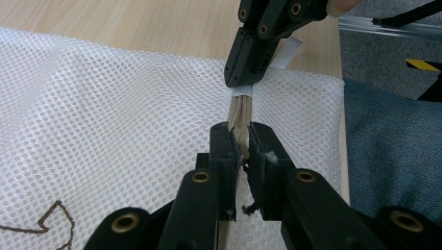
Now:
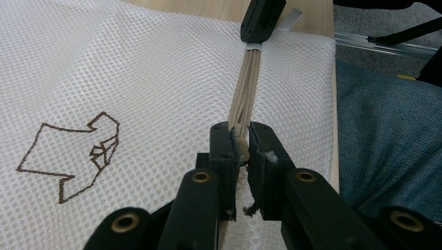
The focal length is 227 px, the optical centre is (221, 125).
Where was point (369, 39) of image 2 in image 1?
[374, 21]
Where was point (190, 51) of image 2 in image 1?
[163, 105]
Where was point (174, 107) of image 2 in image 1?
[145, 190]
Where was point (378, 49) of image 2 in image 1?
[384, 32]
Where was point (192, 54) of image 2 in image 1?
[166, 109]
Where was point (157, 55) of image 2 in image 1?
[124, 113]
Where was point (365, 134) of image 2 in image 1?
[380, 179]
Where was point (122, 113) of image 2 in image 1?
[81, 201]
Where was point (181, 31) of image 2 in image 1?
[153, 76]
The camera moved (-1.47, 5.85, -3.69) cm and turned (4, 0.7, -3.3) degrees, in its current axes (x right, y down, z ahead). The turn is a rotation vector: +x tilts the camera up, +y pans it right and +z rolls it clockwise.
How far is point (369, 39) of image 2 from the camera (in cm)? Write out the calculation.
Same point in image 1: (374, 21)
Lens distortion: small
Without the rotation = (374, 21) rotated by (-4, -0.7, 3.3) degrees = (371, 49)
Parallax in y = 49 - 39 = 10 px
Pixels from centre = 49 - 125 = -76 px
Depth = (focal length * move down - pixels from centre * move ahead) / parallax = (227 * 5.85 - (-76) * (-3.69)) / 10 = (1327.95 - 280.44) / 10 = 1047.51 / 10 = 104.8 cm
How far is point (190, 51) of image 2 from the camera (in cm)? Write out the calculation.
Same point in image 1: (163, 105)
Lens distortion: small
Without the rotation = (163, 105) rotated by (-4, -0.7, 3.3) degrees = (161, 117)
Parallax in y = 117 - 51 = 66 px
Pixels from centre = 117 - 125 = -8 px
Depth = (focal length * move down - pixels from centre * move ahead) / parallax = (227 * 5.85 - (-8) * (-3.69)) / 66 = (1327.95 - 29.52) / 66 = 1298.43 / 66 = 19.7 cm
